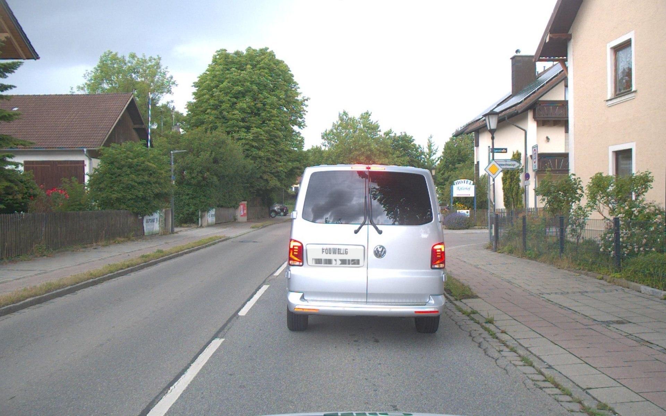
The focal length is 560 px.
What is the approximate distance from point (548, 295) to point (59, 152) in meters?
34.3

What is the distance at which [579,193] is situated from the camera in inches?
586

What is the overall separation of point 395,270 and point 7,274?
9093mm

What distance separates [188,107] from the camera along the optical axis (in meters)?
46.9

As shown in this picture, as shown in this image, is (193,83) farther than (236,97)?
Yes

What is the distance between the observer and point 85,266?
1307 centimetres

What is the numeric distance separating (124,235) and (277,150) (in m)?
27.1

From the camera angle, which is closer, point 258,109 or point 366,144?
point 258,109

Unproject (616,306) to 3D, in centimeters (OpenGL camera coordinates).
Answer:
(401, -140, -806)

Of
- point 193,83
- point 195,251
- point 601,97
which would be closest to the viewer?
point 601,97

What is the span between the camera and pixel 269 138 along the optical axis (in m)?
46.6

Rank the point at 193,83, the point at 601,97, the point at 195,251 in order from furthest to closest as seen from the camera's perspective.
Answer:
the point at 193,83
the point at 195,251
the point at 601,97

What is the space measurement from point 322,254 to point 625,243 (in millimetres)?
7320

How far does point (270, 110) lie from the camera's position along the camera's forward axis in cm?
4671

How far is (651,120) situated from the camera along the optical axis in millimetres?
14226

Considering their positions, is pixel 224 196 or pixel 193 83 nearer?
pixel 224 196

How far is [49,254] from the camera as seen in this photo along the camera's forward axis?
582 inches

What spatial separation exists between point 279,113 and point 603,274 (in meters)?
39.3

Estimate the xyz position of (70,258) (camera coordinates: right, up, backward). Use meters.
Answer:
(-6.98, -1.34, -14.61)

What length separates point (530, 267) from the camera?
41.5 feet

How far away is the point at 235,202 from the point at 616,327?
3734cm

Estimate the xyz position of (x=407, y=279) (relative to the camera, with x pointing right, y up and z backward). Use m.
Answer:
(0.75, -0.77, -6.05)

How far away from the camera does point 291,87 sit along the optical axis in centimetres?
5069
